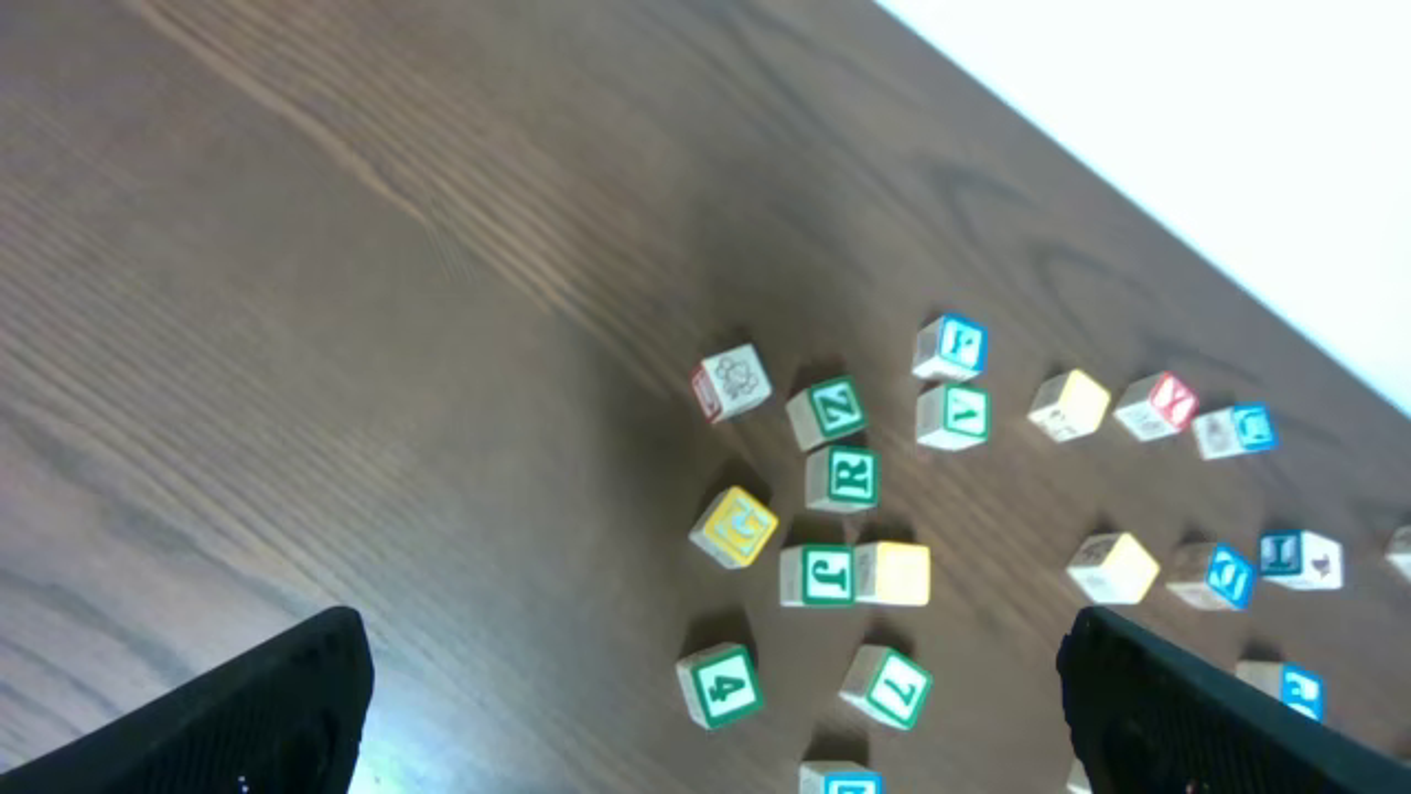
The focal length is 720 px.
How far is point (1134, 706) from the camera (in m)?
0.080
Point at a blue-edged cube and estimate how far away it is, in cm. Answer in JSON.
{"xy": [953, 340], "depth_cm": 42.4}
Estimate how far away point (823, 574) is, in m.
0.364
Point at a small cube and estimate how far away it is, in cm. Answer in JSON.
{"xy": [885, 684], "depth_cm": 35.8}
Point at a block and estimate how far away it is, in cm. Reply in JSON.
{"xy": [737, 526], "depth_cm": 35.9}
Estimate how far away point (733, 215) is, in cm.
44.3
